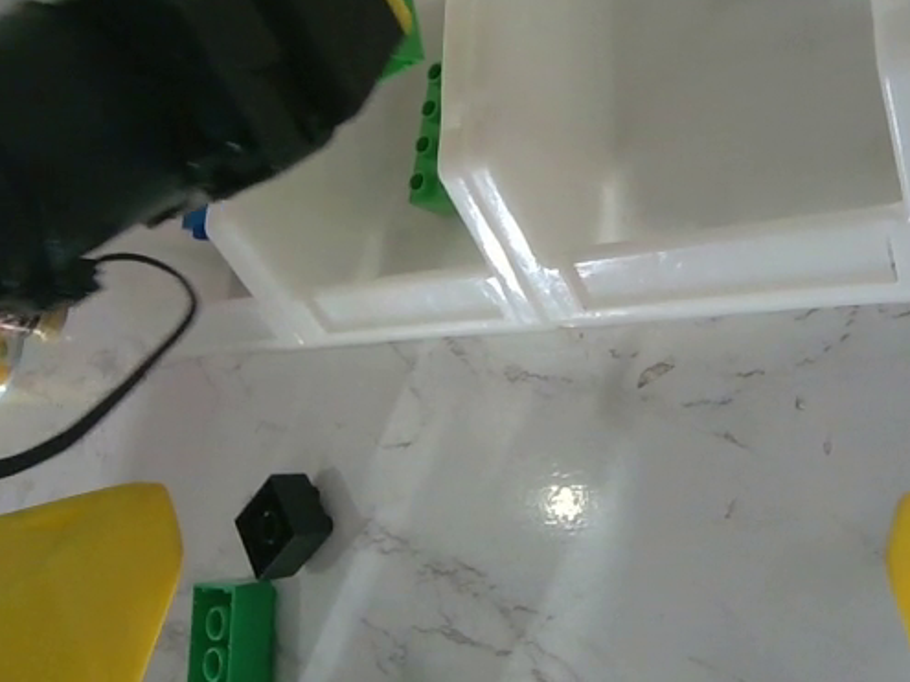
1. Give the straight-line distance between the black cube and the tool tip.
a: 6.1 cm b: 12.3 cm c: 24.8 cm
c
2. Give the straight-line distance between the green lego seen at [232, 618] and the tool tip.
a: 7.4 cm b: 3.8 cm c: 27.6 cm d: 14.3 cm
c
